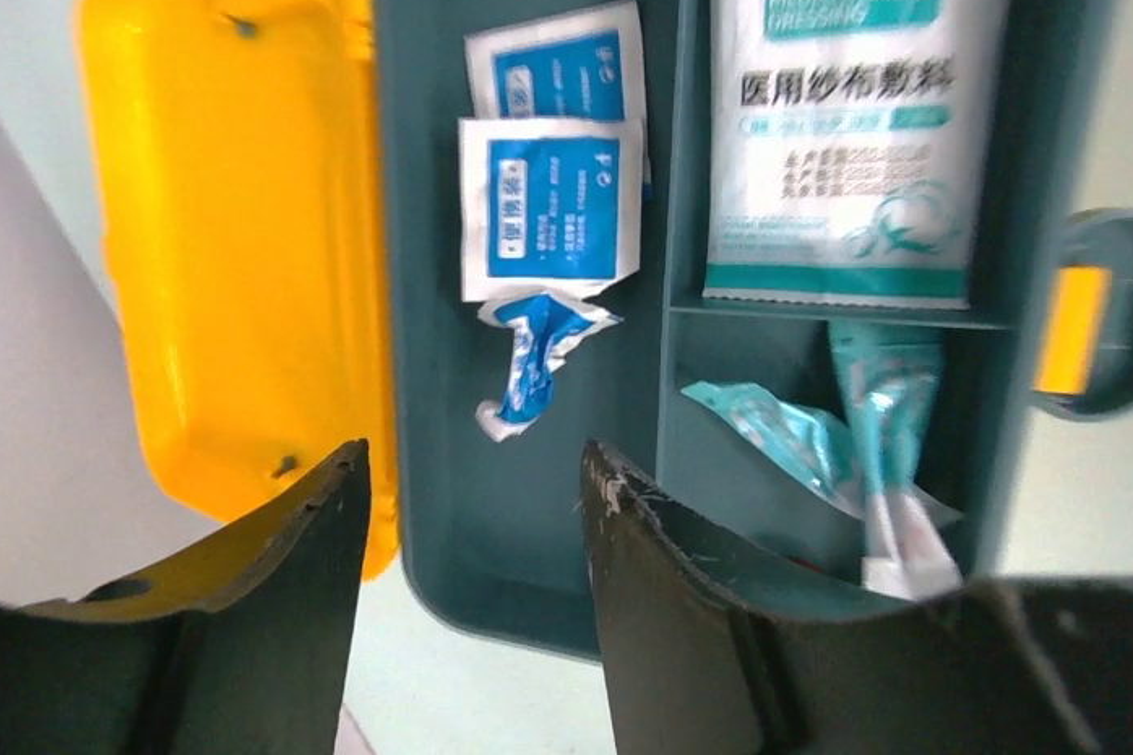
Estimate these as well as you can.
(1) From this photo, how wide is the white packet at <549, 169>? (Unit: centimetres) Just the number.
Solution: 4.9
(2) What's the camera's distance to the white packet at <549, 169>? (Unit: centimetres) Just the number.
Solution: 19.0
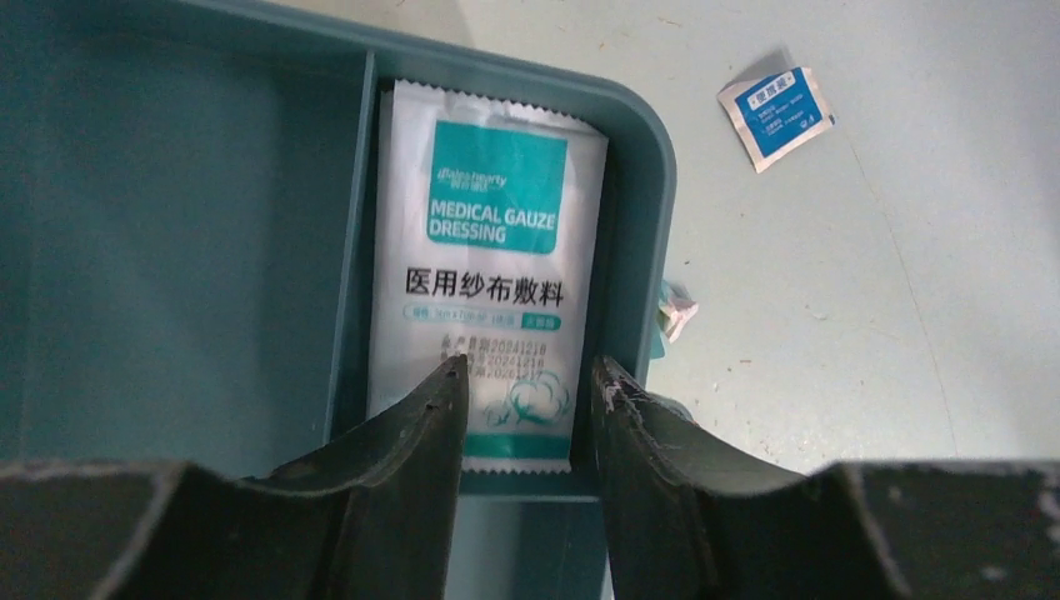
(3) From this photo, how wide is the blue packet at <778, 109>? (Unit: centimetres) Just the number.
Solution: 4.9
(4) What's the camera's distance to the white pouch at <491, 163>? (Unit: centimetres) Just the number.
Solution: 14.3
